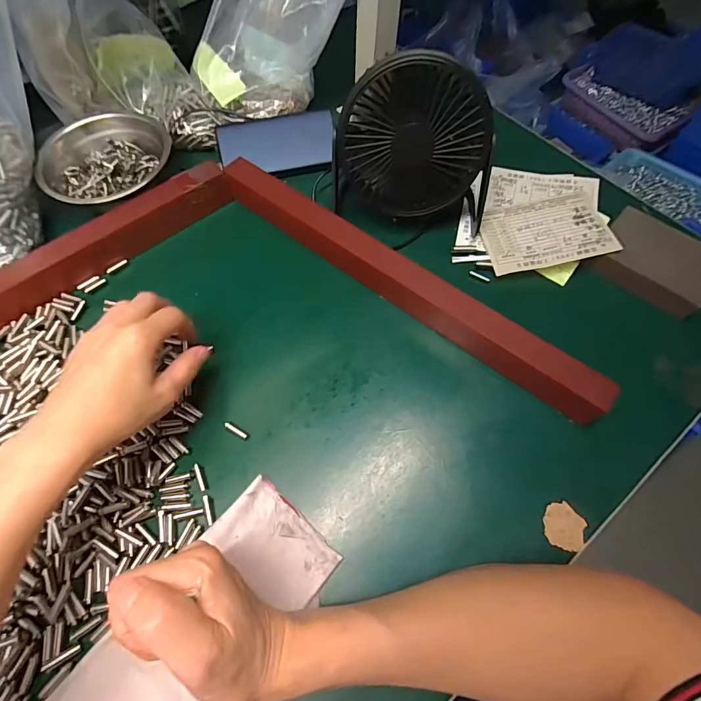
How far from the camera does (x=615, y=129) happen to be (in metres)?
1.25

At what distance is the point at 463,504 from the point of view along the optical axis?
29.4 cm

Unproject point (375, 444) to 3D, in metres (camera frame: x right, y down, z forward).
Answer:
(0.020, 0.073, 0.313)

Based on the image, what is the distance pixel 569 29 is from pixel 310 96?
1795mm

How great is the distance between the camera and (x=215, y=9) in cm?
40.6

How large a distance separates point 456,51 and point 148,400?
1633 mm

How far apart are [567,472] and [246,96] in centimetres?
49.1

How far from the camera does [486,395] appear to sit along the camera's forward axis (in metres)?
0.33

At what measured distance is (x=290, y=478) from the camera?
0.30 metres

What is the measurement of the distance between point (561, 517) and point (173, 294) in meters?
0.38

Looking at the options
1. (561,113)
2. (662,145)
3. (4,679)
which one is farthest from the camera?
(561,113)

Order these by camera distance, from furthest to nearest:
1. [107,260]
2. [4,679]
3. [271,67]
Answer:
[271,67], [107,260], [4,679]

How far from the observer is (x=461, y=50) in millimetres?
1379

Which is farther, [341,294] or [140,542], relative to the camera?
[341,294]

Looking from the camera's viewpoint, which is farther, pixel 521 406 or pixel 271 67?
pixel 271 67

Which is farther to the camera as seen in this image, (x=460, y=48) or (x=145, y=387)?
(x=460, y=48)

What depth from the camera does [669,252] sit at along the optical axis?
0.41 m

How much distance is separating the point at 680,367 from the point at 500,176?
25.0cm

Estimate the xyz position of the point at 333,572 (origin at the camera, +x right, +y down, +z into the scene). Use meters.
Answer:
(-0.012, 0.150, 0.270)

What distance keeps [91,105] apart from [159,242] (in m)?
0.18

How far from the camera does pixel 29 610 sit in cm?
26.1

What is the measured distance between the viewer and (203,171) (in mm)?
404

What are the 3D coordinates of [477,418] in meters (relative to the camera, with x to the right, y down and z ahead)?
(0.103, 0.055, 0.324)
